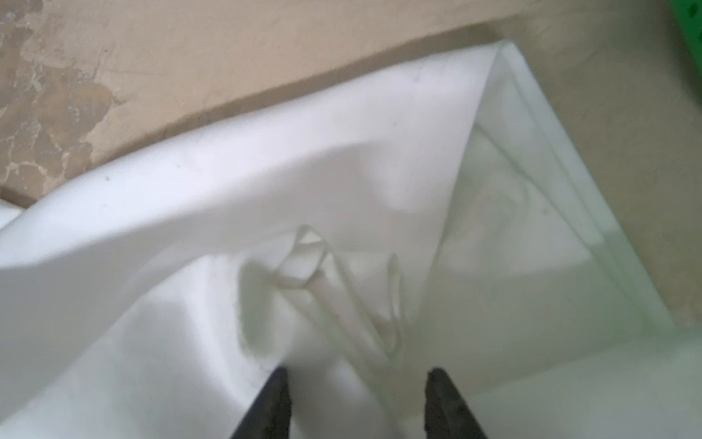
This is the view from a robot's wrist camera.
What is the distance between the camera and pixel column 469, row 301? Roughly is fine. roughly 13 centimeters
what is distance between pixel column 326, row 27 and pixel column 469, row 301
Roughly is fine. roughly 11 centimeters
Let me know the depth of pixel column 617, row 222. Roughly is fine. roughly 12 centimeters
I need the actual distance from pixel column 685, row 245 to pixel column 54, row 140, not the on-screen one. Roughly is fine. roughly 27 centimeters
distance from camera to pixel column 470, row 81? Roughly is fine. roughly 12 centimeters
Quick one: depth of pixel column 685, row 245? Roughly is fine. roughly 12 centimeters
